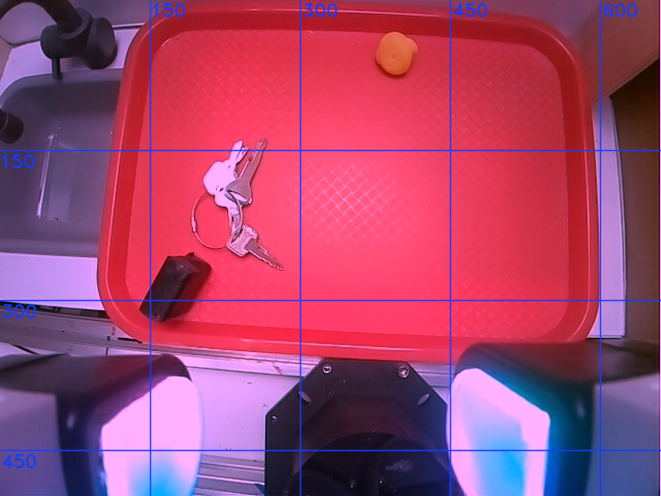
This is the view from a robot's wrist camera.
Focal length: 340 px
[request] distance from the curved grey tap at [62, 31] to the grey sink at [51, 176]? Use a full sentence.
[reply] In the real scene, the curved grey tap at [62, 31] and the grey sink at [51, 176] are separated by 0.14 m, point to point.
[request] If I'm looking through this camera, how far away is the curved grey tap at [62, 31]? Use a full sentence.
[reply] Along the camera's viewing axis, the curved grey tap at [62, 31] is 0.30 m out.
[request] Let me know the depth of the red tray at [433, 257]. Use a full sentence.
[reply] Measured from the camera, the red tray at [433, 257] is 0.29 m away.
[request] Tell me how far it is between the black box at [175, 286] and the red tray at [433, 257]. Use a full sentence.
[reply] In the real scene, the black box at [175, 286] and the red tray at [433, 257] are separated by 0.21 m, point to point.
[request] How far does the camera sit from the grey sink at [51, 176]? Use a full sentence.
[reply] The distance from the camera to the grey sink at [51, 176] is 0.32 m.
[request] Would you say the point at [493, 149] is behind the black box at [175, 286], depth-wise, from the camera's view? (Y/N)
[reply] Y.
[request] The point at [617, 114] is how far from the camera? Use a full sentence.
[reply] Relative to the camera, the point at [617, 114] sits at a depth of 0.30 m.
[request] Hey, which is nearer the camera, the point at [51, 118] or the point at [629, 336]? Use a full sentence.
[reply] Out of the point at [51, 118] and the point at [629, 336], closest to the camera is the point at [629, 336].
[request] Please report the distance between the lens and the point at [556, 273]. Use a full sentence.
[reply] Along the camera's viewing axis, the point at [556, 273] is 0.29 m out.
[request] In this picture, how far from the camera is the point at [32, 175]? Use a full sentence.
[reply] From the viewpoint of this photo, the point at [32, 175] is 0.32 m away.
